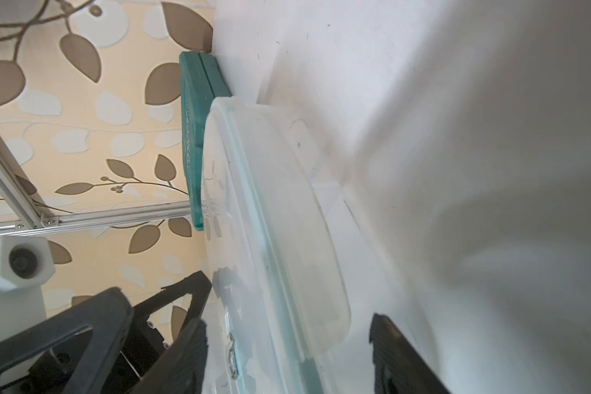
Right now, the teal tool case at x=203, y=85 is 35.6 cm from the gripper tips.
